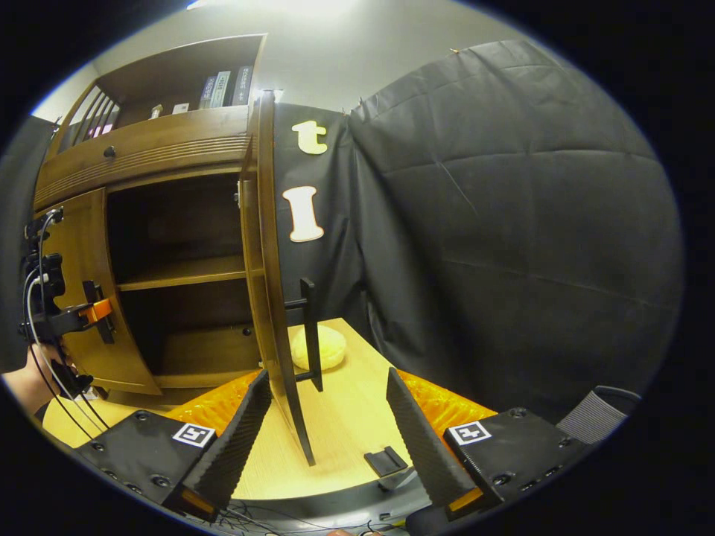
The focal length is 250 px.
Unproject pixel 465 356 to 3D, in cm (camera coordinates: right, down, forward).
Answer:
(41.1, 36.1, 76.6)

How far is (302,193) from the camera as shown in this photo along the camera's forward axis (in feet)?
3.779

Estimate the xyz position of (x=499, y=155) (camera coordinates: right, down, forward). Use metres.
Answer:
(0.424, -0.368, 0.530)

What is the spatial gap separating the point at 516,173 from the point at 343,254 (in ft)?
3.238

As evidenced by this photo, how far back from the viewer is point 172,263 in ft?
1.648

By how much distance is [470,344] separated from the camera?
744 millimetres

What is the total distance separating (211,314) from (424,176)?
3.219 feet

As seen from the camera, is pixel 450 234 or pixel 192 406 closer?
pixel 192 406

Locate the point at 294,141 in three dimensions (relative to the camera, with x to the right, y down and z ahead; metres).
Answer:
(-0.327, -0.813, 1.132)

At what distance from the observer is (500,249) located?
23.79 inches

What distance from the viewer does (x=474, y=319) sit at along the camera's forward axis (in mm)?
718

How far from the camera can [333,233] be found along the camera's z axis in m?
1.291

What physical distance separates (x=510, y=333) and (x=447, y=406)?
0.669m

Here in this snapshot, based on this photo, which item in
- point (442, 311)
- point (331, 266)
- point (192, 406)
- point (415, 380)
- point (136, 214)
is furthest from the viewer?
point (331, 266)

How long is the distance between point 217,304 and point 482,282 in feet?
2.933

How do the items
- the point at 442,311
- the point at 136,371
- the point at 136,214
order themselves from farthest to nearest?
the point at 442,311 → the point at 136,214 → the point at 136,371

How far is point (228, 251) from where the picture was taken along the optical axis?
0.666m

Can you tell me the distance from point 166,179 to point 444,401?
494mm

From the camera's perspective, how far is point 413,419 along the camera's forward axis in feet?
0.286

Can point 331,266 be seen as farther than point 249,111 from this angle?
Yes

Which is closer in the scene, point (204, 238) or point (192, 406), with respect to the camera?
point (192, 406)

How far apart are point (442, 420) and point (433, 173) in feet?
2.872

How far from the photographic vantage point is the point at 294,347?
0.644m
